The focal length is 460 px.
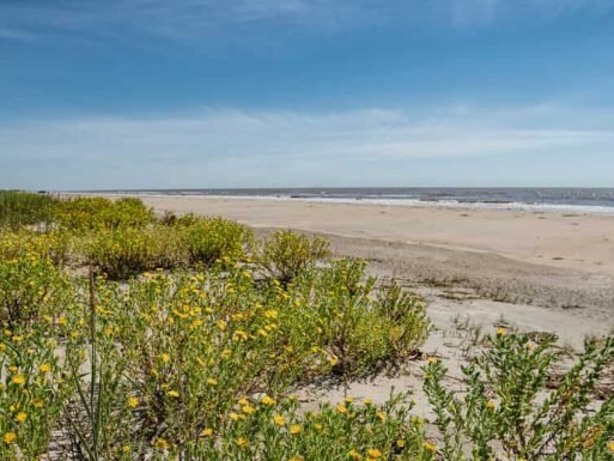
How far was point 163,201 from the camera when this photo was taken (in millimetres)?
45485

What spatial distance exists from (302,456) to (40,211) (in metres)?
16.1

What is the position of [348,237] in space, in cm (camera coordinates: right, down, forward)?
(142, 25, 1581)

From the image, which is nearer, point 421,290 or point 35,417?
point 35,417

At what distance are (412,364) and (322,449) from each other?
2.56 m

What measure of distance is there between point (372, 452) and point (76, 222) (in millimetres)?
11985

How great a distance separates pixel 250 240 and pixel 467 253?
6.55m

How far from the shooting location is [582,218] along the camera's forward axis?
24340 mm

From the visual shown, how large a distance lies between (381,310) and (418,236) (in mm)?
12333

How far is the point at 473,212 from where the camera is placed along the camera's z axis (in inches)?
1125

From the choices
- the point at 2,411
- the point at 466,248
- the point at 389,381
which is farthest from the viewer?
the point at 466,248

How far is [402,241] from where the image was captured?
605 inches

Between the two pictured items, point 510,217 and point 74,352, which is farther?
point 510,217

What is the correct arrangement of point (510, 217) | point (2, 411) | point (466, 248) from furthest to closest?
point (510, 217) → point (466, 248) → point (2, 411)

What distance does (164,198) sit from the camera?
5724cm

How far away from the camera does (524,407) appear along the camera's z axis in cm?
265

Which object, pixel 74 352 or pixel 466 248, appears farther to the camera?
pixel 466 248

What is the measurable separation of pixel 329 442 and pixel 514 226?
20158 mm

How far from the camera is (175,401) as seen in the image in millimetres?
3176

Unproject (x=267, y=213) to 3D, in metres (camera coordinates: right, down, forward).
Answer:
(-2.51, -1.06, 29.34)

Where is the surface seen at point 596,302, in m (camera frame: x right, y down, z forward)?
(4.73, 1.17, 7.65)

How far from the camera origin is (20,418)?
2.24 m

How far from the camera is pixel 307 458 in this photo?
2301 mm
